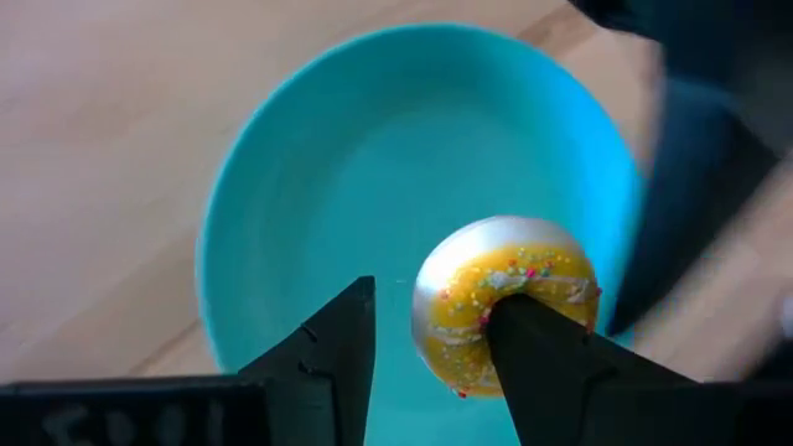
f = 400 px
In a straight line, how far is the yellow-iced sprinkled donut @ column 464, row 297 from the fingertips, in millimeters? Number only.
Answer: 21
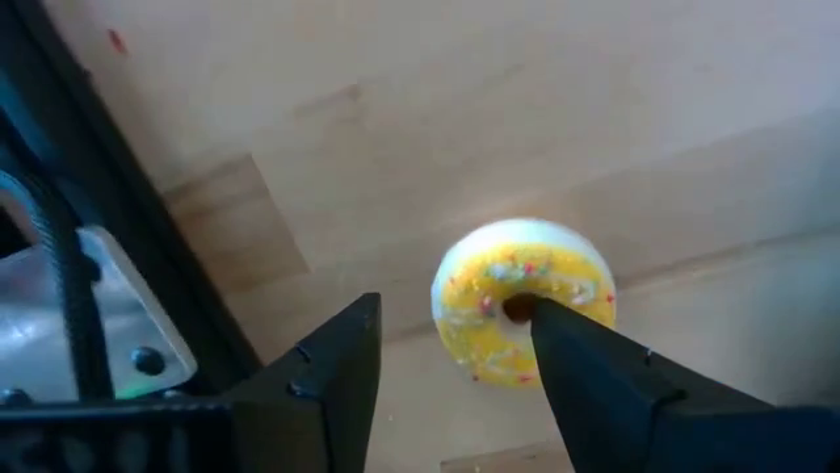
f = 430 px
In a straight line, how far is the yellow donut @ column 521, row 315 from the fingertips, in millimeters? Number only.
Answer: 15
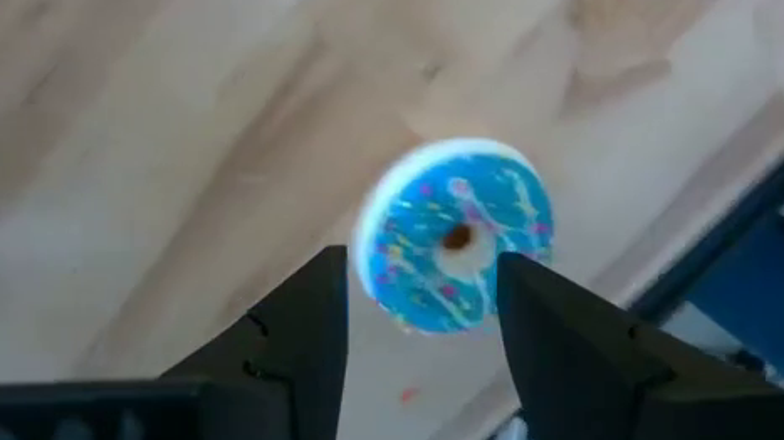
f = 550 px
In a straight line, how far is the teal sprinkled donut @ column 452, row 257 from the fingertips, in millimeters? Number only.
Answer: 20
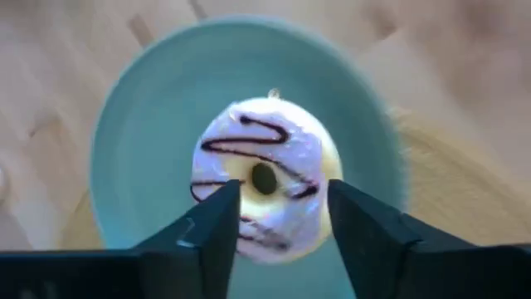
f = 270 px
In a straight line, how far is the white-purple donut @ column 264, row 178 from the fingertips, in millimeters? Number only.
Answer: 17
